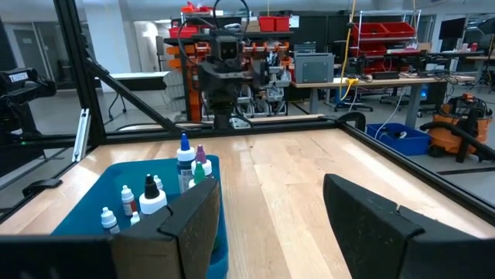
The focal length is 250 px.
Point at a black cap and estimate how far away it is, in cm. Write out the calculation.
Position in the image: (151, 193)
Endpoints: (151, 177), (151, 198)
Size in pixels = 198 - 177 = 21 px
Real size ~ 2.3 cm
Distance = focal length * real size / size in pixels = 250 * 2.3 / 21 = 27.4 cm
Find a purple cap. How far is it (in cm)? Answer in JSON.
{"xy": [199, 153], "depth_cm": 33.7}
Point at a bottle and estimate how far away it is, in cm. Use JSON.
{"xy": [109, 220], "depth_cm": 33.0}
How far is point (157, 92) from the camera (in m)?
3.556
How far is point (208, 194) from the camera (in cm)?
8.3
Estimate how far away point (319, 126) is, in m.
0.787
